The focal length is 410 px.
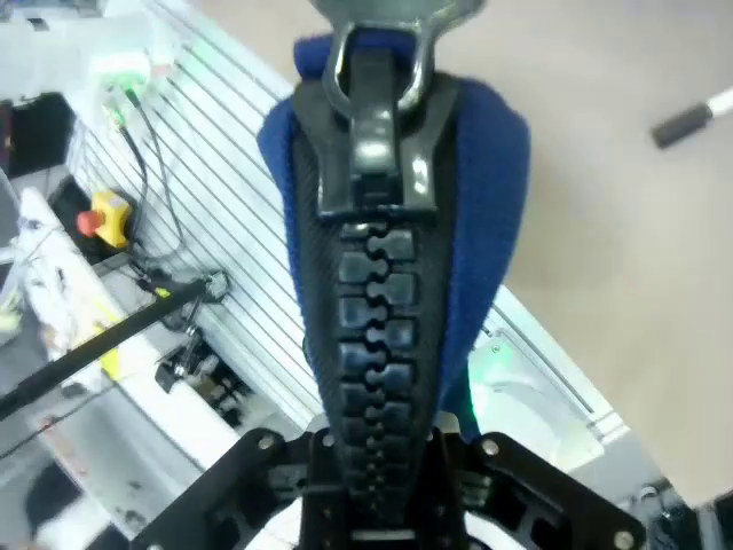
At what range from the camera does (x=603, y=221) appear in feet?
0.853

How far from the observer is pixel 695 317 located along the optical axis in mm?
251

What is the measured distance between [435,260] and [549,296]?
26.0cm

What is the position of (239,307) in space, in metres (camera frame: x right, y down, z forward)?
(-0.205, 0.040, 0.646)

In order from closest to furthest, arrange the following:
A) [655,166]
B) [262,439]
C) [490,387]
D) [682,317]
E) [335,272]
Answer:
1. [335,272]
2. [262,439]
3. [655,166]
4. [682,317]
5. [490,387]

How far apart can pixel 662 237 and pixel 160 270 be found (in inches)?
29.10

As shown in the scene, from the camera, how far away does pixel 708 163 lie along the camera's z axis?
0.209 metres

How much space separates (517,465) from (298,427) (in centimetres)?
66.8

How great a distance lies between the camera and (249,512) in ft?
0.299

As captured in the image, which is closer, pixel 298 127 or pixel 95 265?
pixel 298 127

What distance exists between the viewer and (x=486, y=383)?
499mm

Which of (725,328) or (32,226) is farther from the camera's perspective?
(32,226)

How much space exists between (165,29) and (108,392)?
29.42 inches

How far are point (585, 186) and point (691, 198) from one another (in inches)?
3.24

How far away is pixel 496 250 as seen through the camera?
78 millimetres

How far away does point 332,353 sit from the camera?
0.076 metres

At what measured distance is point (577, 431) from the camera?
1.541ft

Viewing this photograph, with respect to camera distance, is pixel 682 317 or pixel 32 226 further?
pixel 32 226

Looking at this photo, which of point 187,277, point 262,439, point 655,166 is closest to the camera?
point 262,439

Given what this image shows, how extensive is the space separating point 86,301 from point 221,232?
0.331 m

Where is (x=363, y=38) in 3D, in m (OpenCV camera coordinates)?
(-0.001, -0.045, 0.068)

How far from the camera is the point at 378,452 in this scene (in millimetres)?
81

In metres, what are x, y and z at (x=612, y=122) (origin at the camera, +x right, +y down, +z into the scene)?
(0.165, -0.108, 0.230)
